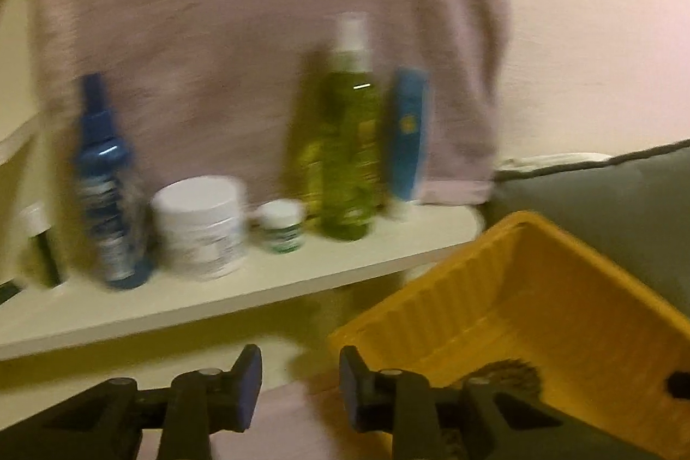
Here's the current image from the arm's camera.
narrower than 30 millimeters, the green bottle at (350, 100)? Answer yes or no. no
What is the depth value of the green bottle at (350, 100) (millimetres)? 283
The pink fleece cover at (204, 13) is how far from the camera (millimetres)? 244
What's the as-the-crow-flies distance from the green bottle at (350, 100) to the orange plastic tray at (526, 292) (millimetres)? 231
